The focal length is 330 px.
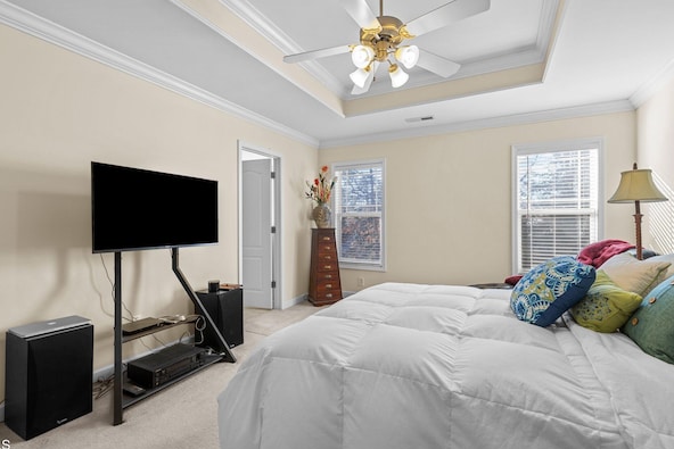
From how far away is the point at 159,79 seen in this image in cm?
297

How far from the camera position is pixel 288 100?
363 centimetres

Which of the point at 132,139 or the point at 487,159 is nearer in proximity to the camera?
the point at 132,139

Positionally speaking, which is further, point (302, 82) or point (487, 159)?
point (487, 159)

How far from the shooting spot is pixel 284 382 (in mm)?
1405

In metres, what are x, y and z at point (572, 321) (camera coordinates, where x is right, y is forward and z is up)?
(1.17, 1.64, -0.48)

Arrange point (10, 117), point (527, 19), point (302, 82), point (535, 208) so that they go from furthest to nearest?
point (535, 208)
point (302, 82)
point (527, 19)
point (10, 117)

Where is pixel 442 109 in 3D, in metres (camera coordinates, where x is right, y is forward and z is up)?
(1.25, 3.93, 1.37)

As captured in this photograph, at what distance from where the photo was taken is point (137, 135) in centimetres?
284

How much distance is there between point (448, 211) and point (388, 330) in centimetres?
329

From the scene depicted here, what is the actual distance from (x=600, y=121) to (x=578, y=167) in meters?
0.55

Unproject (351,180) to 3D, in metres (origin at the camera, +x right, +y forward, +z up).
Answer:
(0.23, 5.29, 0.71)

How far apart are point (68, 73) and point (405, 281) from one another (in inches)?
166

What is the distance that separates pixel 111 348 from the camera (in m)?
2.64

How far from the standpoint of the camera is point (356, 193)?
524 centimetres

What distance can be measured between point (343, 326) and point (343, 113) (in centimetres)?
322

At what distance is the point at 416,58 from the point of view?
6.57 ft

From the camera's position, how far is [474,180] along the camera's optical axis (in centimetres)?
437

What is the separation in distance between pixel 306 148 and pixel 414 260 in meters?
2.38

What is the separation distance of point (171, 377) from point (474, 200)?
388cm

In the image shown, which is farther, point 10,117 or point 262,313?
point 262,313

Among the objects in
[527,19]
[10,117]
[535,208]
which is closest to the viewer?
[10,117]

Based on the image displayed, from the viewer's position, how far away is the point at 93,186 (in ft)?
6.79
